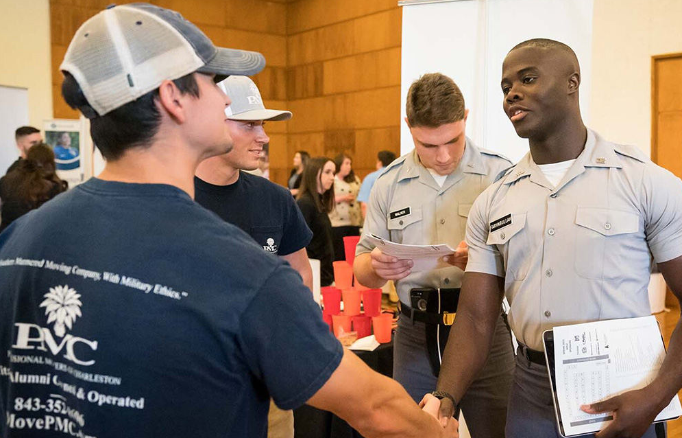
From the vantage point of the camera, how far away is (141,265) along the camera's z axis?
96 cm

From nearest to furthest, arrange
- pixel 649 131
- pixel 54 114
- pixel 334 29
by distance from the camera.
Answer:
pixel 649 131 → pixel 54 114 → pixel 334 29

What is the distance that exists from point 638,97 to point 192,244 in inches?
258

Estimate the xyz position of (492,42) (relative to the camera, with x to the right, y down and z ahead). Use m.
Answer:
(0.93, -1.08, 3.83)

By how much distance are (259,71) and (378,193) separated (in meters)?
1.39

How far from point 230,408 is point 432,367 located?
1.38m

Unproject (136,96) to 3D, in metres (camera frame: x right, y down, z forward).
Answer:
(-0.33, -0.20, 1.01)

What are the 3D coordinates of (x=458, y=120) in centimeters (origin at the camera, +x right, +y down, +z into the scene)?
(43, -36, 228)

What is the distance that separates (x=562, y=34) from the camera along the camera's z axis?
3.62m

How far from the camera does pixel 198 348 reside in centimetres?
96

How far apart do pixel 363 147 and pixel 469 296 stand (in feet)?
26.3

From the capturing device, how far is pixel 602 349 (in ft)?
5.08

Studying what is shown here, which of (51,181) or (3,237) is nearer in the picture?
(3,237)

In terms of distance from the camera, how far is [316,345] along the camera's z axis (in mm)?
988

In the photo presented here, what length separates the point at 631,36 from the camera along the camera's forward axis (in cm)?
643

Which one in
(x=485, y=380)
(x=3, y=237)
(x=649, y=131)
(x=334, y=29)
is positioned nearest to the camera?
(x=3, y=237)

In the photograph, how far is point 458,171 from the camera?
2408mm

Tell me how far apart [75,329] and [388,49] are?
886cm

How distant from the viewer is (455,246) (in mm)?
2412

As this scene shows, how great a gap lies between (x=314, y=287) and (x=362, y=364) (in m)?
1.82

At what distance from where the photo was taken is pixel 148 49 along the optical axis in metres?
1.01

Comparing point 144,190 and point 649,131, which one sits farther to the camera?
point 649,131

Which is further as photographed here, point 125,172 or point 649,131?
point 649,131
